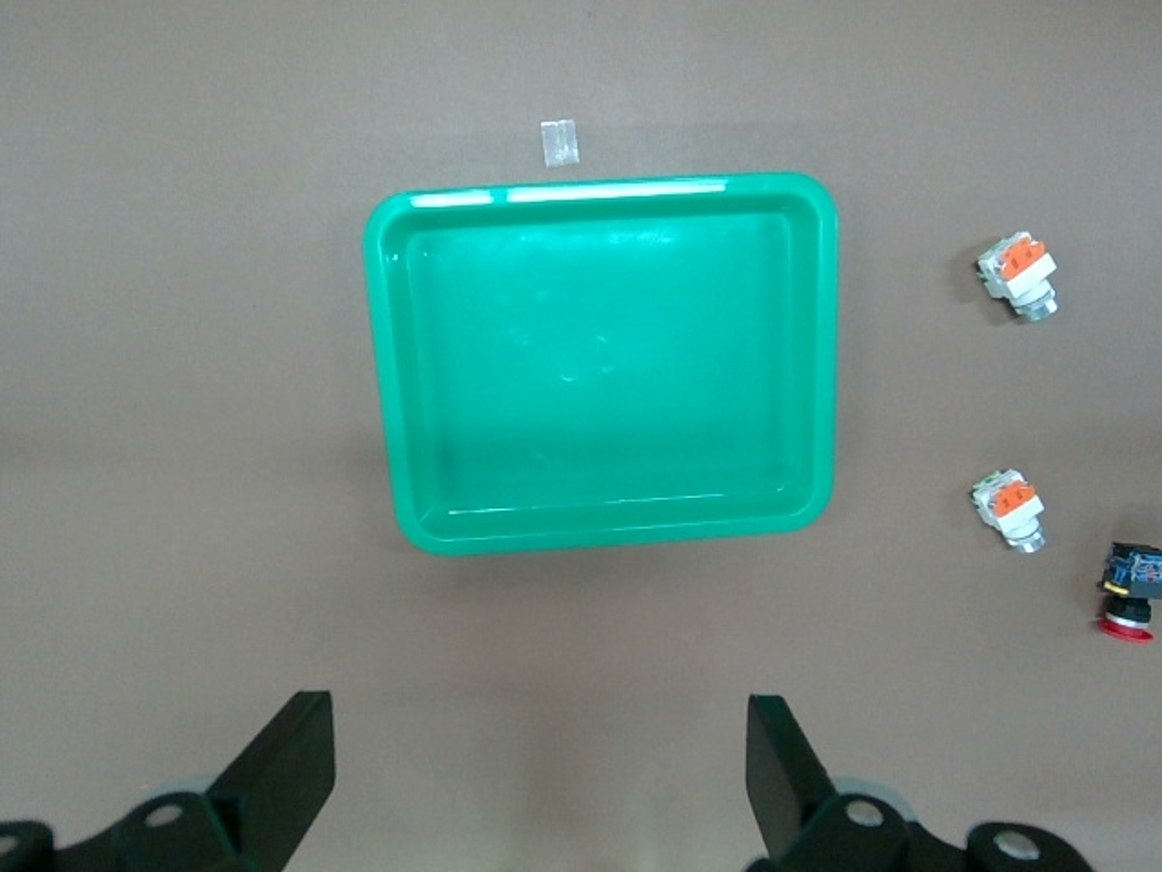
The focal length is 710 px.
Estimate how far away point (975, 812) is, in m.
0.641
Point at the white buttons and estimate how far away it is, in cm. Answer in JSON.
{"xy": [1008, 507], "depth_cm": 54.8}
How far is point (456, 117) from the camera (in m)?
0.490
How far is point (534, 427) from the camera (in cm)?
54.1
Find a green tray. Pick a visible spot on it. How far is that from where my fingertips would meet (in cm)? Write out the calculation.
Where the fingertips would meet: pixel (542, 710), depth ≈ 16.4 cm
Green tray: pixel (391, 364), depth ≈ 49.5 cm
Forward = object depth - fingertip depth = 49.5 - 16.4 = 33.1 cm
Right of the fingertips ≈ -12.7 cm
Down from the fingertips ≈ -11.8 cm
Total distance = √(forward² + right² + down²) = √(33.1² + (-12.7)² + (-11.8)²) = 37.4 cm
